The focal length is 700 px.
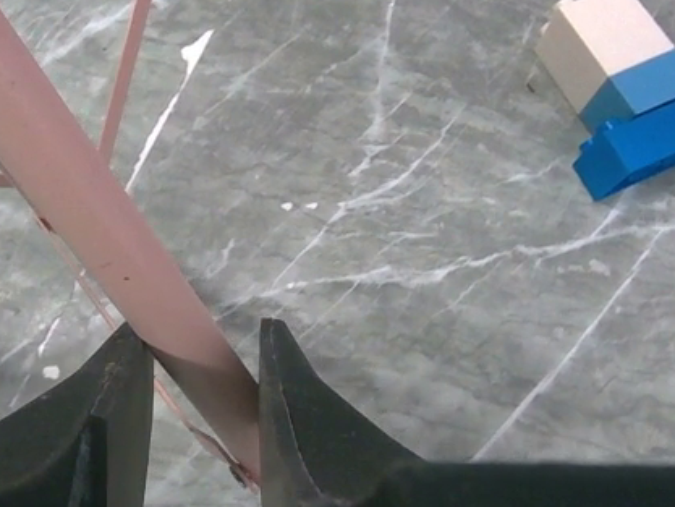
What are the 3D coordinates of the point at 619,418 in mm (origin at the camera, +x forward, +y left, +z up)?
(290, -107, -64)

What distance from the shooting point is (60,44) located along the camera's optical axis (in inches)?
12.75

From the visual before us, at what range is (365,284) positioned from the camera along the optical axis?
0.299 meters

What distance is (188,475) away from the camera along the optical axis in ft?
0.879

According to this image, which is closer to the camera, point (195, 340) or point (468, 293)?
point (195, 340)

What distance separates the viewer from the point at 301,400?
0.098 meters

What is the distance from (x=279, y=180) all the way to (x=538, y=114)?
121 mm

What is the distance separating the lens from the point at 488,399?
0.945ft

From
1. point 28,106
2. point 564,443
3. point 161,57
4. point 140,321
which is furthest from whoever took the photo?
point 161,57

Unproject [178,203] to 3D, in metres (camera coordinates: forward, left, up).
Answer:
(0.303, 0.070, 0.022)

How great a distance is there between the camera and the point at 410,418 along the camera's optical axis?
28.3cm

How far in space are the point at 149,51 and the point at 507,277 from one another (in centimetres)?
19.3

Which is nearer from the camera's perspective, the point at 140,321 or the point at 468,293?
the point at 140,321

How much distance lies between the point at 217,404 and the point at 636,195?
247 mm

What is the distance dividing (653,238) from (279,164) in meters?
0.161

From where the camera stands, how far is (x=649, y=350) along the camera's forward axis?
300 mm

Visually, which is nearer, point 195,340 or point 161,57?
point 195,340

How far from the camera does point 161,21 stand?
0.332 meters

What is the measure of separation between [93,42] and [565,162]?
0.225 meters

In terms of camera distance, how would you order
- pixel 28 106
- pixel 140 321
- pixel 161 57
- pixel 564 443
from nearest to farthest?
1. pixel 28 106
2. pixel 140 321
3. pixel 564 443
4. pixel 161 57

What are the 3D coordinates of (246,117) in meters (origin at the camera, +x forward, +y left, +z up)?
(0.319, 0.042, 0.062)

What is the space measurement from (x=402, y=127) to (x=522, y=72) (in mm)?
63

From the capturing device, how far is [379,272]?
0.988ft
